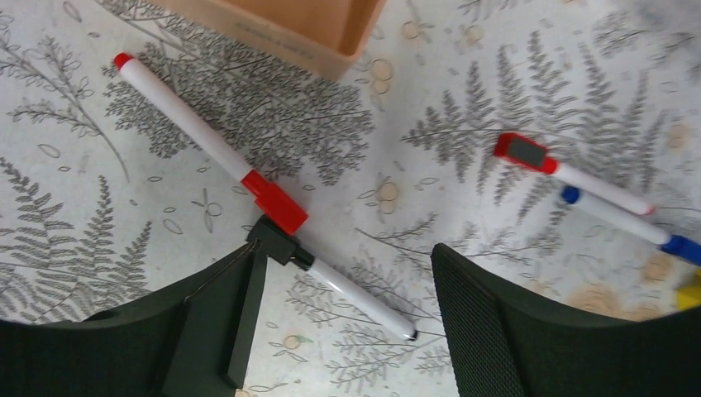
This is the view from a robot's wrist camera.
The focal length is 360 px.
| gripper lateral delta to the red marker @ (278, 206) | Left by 31 mm. |
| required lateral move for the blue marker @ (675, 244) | Right. |
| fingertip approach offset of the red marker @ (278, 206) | 21 mm. |
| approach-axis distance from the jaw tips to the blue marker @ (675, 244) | 33 mm. |
